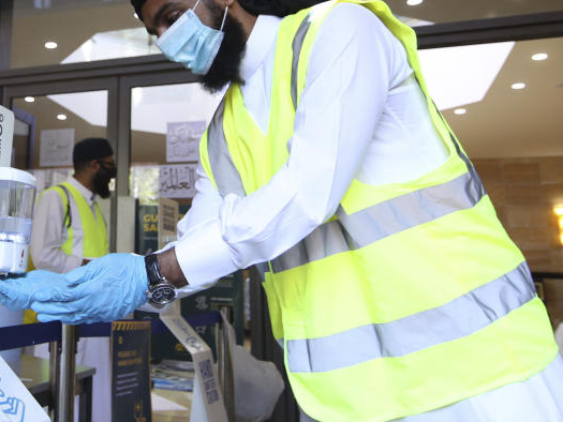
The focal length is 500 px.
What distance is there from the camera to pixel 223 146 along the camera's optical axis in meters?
1.08

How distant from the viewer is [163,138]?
2958 mm

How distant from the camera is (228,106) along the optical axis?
110 cm

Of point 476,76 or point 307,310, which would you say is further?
point 476,76

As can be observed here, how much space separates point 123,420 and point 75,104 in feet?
7.64

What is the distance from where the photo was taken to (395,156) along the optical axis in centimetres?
87

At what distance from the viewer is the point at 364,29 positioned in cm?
85

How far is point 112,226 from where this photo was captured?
2.89m

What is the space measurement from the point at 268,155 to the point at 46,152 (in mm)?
2740

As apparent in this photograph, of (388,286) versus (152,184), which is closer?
(388,286)

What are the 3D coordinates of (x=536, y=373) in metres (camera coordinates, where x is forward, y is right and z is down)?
(0.75, 0.38, 0.24)

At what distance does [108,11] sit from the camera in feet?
10.5

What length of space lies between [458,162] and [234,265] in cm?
41

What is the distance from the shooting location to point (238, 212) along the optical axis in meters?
0.77

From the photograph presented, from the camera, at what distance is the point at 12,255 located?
71 cm

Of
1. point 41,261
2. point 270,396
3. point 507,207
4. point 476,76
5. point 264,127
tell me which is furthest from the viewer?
point 507,207

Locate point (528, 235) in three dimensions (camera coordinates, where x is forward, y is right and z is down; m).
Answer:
(9.22, 4.41, 0.46)

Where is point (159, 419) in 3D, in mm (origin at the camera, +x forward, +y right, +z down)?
(3239, -828, 1412)

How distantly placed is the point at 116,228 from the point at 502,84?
5038mm

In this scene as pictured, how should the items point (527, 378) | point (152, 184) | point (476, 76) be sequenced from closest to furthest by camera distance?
1. point (527, 378)
2. point (152, 184)
3. point (476, 76)

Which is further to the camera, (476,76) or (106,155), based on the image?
(476,76)

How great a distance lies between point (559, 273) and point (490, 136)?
2786 millimetres

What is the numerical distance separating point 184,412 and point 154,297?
2958 mm
